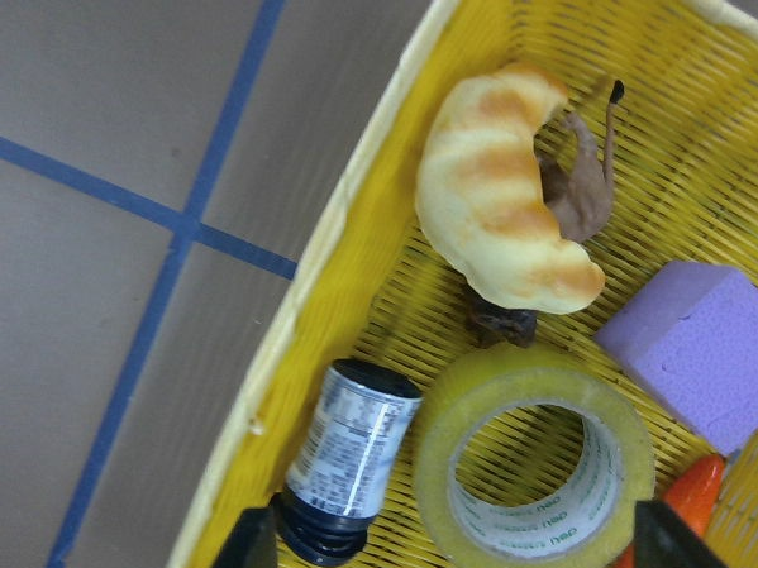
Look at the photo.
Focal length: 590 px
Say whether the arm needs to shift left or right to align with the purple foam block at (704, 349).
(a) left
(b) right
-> (b)
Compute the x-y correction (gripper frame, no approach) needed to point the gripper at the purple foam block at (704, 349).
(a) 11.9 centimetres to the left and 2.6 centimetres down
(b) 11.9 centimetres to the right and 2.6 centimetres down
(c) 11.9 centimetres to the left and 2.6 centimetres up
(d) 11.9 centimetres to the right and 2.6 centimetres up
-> (d)
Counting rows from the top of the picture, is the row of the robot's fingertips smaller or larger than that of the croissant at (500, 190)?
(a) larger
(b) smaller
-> (a)
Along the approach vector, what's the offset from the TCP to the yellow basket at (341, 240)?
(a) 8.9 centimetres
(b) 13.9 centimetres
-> (a)
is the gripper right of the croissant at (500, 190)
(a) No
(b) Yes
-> (a)
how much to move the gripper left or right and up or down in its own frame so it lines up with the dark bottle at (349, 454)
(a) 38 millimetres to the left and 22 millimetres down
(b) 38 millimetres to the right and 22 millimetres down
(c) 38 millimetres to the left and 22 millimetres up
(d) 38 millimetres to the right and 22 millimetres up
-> (a)
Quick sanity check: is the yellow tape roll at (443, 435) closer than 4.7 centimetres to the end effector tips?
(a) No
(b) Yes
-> (a)
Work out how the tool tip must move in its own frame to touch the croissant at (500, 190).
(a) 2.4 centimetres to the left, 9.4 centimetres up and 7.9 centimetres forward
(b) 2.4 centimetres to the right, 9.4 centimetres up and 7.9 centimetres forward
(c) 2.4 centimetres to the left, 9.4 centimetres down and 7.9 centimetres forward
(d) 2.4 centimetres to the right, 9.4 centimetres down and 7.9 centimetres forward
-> (b)
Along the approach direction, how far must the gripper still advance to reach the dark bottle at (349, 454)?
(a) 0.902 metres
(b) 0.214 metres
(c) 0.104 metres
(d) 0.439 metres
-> (c)
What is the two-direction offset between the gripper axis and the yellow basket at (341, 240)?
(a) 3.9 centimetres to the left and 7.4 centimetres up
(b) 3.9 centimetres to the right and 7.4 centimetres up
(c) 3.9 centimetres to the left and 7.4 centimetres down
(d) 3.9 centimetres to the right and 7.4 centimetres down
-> (a)
